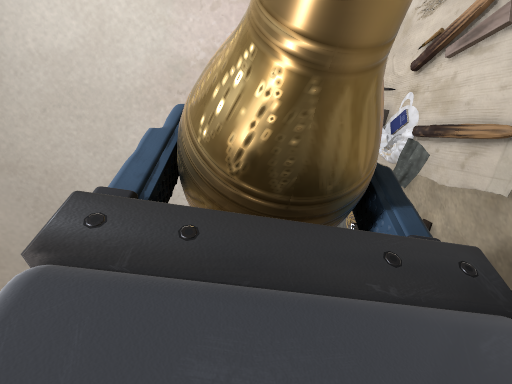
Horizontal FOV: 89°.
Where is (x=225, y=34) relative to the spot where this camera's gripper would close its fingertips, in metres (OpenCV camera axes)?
(-0.134, -0.617, 0.931)

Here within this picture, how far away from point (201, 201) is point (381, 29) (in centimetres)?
7.5

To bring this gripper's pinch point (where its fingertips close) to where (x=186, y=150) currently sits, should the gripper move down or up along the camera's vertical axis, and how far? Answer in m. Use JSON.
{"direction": "down", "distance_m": 0.017}

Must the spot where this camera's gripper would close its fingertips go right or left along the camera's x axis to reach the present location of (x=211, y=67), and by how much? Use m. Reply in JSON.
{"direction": "left", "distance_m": 0.022}

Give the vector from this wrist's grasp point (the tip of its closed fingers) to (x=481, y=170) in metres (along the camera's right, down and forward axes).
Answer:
(0.502, -0.016, 0.443)

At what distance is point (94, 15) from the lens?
1035 millimetres

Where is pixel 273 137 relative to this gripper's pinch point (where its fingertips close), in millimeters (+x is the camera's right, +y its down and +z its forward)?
(-3, 17, -77)

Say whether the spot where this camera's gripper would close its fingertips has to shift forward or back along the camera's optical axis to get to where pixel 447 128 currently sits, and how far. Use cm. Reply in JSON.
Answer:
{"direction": "forward", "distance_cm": 52.3}

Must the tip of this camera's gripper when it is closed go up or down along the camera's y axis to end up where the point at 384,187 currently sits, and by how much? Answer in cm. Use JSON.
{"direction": "down", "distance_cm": 3.0}

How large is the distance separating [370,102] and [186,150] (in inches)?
2.41

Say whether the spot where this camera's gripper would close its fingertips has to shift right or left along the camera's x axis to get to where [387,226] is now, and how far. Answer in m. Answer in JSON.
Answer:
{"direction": "right", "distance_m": 0.041}

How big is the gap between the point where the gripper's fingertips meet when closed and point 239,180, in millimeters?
74

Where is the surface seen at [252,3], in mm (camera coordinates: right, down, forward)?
(-1, -46, 64)

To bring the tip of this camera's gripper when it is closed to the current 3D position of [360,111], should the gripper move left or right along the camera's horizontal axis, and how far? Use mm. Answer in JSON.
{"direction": "right", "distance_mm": 21}

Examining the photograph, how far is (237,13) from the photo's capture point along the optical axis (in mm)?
1063

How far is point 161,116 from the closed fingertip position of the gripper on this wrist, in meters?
1.123

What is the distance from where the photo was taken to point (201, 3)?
1046mm

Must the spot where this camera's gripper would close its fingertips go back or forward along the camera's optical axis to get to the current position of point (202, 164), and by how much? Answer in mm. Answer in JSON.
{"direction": "back", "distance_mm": 61}

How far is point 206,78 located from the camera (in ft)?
0.273

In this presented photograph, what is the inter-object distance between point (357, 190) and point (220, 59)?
62 mm
